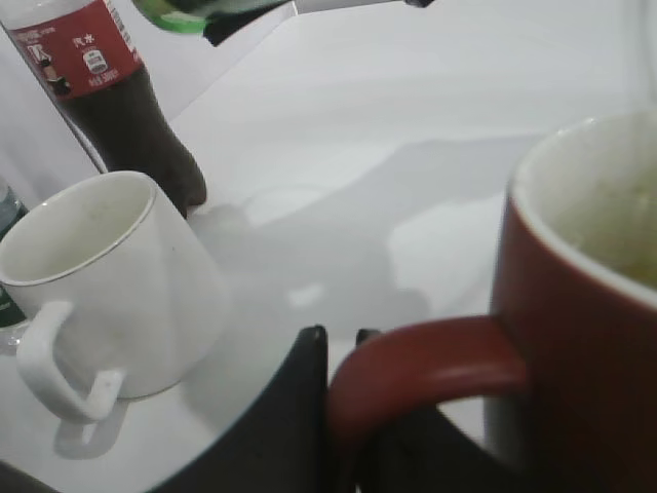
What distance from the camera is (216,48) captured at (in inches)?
24.07

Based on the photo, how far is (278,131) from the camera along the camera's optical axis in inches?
18.18

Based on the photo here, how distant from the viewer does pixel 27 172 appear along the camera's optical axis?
43.0cm

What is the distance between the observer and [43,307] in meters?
0.223

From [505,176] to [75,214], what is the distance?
26.1cm

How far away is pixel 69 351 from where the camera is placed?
0.239m

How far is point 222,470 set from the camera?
0.065 metres

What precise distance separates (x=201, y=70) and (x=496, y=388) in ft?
1.929

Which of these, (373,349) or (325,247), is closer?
(373,349)

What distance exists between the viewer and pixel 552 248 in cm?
6.5

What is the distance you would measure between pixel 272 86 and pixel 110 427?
0.391 m

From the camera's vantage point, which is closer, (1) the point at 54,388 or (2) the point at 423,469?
(2) the point at 423,469

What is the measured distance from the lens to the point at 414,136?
15.58 inches

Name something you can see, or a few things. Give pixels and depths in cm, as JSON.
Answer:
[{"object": "white mug", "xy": [108, 282], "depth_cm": 22.8}, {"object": "cola bottle", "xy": [113, 98], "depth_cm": 32.8}]

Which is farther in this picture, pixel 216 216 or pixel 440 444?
pixel 216 216

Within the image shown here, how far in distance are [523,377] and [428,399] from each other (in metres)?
0.013

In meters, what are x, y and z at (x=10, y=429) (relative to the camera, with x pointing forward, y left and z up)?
(0.272, 0.170, -0.107)

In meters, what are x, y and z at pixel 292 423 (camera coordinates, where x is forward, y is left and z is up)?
(0.078, 0.006, -0.030)
